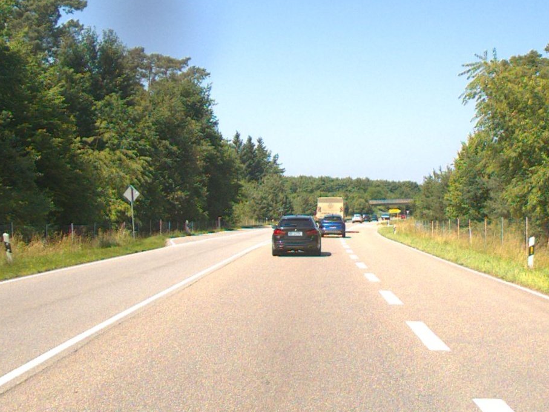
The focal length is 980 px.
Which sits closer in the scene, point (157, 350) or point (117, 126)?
point (157, 350)

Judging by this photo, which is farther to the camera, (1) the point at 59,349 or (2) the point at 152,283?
(2) the point at 152,283

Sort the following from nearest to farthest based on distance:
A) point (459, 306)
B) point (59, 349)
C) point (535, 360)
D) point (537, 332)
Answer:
point (535, 360) → point (59, 349) → point (537, 332) → point (459, 306)

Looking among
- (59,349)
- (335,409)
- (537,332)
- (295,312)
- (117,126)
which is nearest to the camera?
(335,409)

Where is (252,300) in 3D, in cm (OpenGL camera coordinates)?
(-39, -159, -1731)

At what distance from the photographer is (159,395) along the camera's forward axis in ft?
27.1

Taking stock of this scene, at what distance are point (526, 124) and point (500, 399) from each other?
33655 millimetres

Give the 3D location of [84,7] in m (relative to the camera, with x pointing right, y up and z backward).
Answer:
(-15.14, 15.12, -79.16)

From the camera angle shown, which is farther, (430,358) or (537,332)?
(537,332)

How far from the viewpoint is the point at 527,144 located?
40.2 metres

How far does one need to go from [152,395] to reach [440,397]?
2.44 meters

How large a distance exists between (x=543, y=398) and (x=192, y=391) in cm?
298

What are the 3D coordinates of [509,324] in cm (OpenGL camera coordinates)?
(332, -159, -1365)

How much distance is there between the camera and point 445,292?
19170 mm

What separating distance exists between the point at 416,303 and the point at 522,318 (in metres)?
2.72

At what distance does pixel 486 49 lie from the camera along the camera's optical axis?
1705 inches

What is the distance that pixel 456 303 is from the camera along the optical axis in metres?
16.9

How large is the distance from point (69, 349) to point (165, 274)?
14056 millimetres

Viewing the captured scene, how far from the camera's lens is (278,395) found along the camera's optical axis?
328 inches

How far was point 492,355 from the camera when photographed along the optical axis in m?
10.6

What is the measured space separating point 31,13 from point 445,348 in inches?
2785

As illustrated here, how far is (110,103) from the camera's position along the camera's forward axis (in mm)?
80599

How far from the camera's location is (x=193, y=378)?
9020 mm
